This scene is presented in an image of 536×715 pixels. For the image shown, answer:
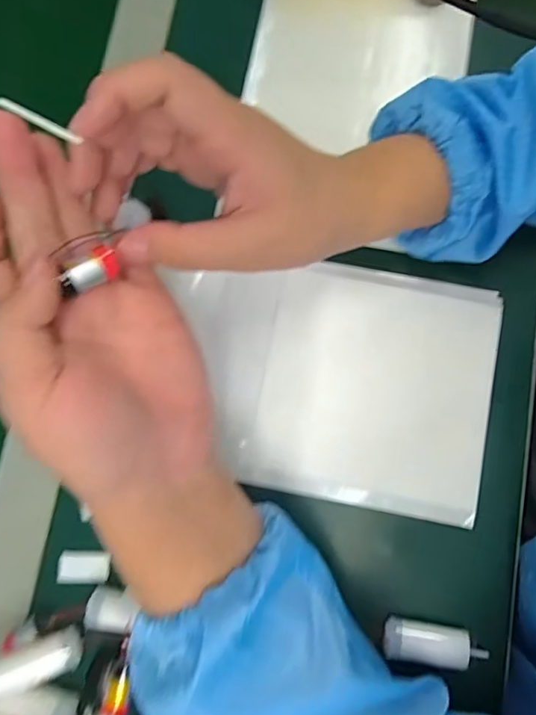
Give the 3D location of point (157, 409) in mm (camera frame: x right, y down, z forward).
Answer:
(-47, 21, 250)

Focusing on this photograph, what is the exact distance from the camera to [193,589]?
0.252m

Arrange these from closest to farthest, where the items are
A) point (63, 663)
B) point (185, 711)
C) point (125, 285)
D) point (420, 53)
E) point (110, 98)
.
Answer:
point (110, 98) < point (185, 711) < point (125, 285) < point (63, 663) < point (420, 53)

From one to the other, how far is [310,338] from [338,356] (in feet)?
0.075

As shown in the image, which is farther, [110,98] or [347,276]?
[347,276]

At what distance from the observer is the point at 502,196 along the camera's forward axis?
0.928ft

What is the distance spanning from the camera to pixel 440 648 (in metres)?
0.325

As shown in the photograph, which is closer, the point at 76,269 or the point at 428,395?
the point at 76,269

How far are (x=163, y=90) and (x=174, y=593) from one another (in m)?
0.210

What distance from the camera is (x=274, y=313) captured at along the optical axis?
361 millimetres

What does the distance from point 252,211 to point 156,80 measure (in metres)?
0.067

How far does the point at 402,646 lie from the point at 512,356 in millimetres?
193

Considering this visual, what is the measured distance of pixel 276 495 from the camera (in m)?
0.356

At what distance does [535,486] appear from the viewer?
1.103 feet

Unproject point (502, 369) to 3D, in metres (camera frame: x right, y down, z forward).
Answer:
(0.162, 0.007, 0.360)

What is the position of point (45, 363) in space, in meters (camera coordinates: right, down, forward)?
(-0.084, 0.001, 0.220)

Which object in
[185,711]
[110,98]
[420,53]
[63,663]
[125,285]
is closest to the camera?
[110,98]

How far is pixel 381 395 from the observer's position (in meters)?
0.364

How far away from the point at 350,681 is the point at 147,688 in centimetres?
9.1

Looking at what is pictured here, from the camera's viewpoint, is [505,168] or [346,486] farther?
[346,486]

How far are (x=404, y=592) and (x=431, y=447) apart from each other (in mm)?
90

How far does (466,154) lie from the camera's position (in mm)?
278

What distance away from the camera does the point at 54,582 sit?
1.203 ft
